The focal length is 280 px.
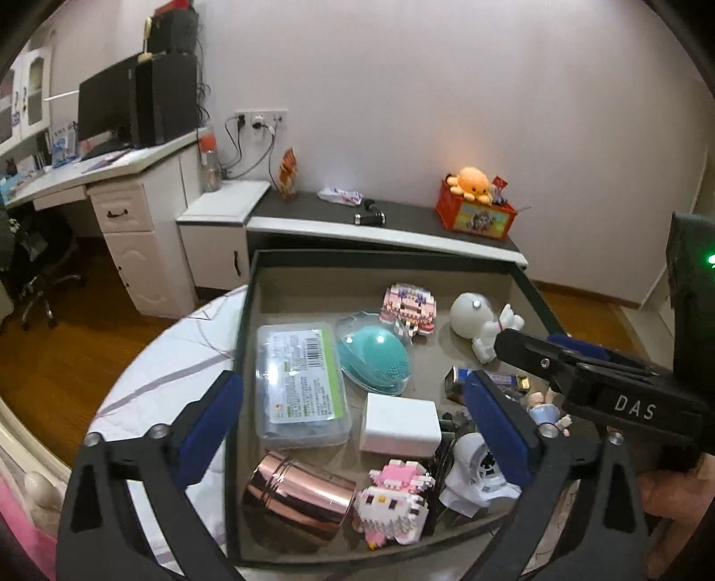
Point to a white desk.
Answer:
(116, 179)

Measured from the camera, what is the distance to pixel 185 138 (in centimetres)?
81.1

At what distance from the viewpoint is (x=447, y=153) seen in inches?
43.05

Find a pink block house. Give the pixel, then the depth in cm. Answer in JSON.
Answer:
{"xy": [409, 309], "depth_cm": 24.2}

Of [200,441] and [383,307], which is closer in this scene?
[200,441]

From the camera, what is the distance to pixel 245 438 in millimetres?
141

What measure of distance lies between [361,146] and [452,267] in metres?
1.029

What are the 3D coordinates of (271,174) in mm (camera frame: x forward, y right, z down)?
(1165, -371, -557)

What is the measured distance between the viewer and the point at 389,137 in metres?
1.059

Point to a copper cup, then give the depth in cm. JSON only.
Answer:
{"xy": [297, 503], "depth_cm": 10.6}

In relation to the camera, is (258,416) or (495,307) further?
(495,307)

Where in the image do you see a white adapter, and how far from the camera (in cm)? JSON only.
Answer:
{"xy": [400, 423], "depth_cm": 15.7}

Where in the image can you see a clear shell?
[373,360]

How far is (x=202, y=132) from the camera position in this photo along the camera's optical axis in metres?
0.915

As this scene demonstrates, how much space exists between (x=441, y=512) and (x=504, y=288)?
247mm

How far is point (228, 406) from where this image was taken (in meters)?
0.094

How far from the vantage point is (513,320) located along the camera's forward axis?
210 mm

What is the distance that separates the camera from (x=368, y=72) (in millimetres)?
859

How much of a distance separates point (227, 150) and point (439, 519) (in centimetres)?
138.3

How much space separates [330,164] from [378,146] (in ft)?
0.763

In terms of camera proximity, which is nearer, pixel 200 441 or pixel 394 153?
pixel 200 441

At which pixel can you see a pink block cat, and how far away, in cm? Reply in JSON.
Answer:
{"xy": [393, 503], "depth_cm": 11.8}

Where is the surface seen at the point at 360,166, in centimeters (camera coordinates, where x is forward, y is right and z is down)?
(114.9, 4.2, -57.9)
